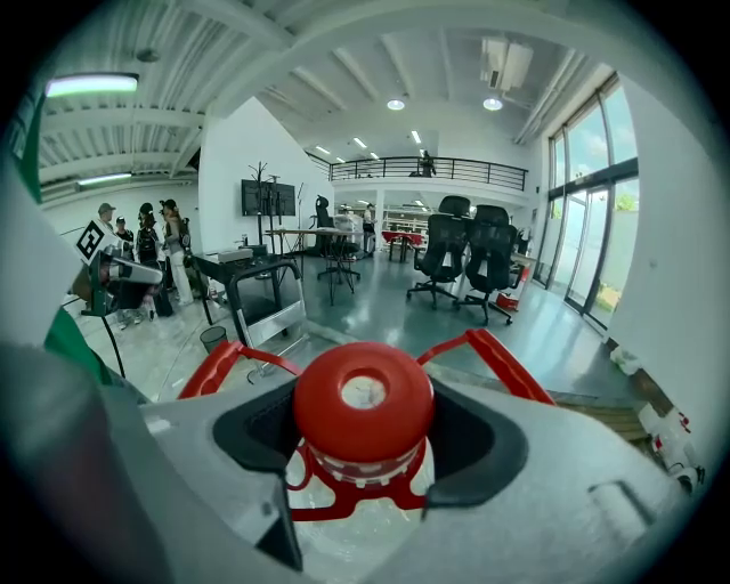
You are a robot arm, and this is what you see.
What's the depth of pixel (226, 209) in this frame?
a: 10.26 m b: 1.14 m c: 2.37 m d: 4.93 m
c
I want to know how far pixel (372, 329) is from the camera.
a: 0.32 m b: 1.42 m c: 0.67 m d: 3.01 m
b
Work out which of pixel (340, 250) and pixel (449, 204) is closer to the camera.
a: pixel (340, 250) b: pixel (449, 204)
b
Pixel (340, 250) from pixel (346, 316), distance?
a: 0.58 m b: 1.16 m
b
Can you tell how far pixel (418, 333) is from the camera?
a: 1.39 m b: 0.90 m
a
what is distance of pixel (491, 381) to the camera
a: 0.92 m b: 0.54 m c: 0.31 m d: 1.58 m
a
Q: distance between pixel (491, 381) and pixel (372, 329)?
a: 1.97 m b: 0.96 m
b
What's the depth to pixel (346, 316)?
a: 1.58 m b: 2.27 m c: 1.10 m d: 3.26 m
a
